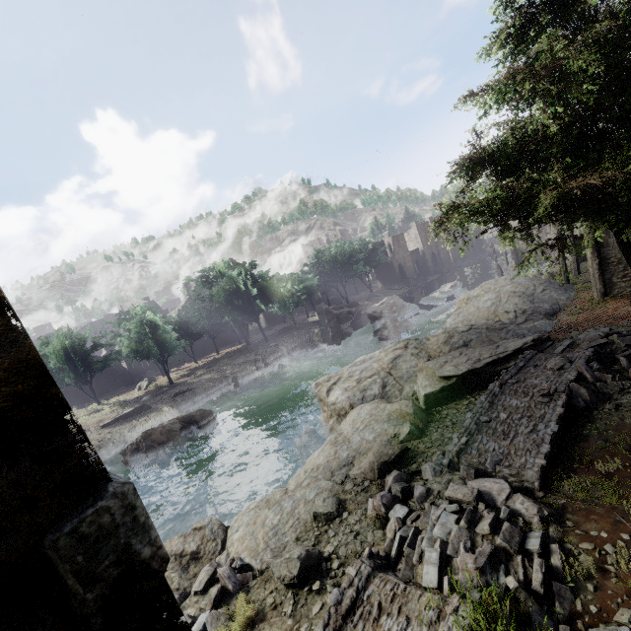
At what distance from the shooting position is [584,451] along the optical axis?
271 inches

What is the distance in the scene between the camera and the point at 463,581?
15.4 feet

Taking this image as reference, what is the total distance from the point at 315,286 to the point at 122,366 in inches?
1203

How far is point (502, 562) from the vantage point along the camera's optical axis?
4.84 metres

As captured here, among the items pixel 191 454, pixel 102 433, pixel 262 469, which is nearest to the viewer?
pixel 262 469

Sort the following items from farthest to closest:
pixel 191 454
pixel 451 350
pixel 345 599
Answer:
pixel 191 454
pixel 451 350
pixel 345 599

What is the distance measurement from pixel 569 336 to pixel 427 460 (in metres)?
9.38

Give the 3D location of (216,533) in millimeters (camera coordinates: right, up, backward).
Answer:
(-2974, -6554, -9469)

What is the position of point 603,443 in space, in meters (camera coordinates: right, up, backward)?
(6.26, -2.77, -6.85)

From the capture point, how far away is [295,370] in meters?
32.5

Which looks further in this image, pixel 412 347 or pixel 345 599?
pixel 412 347

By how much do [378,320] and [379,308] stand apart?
3047 millimetres

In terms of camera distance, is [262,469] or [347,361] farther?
[347,361]

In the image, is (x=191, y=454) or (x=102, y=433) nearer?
(x=191, y=454)

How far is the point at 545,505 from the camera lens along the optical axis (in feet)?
19.5

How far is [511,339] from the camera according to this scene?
568 inches

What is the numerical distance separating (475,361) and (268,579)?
10.2 metres

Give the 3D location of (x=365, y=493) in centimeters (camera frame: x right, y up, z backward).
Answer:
(131, -468, -829)

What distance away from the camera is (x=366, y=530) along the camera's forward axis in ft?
23.0

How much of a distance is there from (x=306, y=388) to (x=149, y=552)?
84.4 ft

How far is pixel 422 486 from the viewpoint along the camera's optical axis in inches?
283

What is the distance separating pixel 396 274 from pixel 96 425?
186ft

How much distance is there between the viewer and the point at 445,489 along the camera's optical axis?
696 centimetres
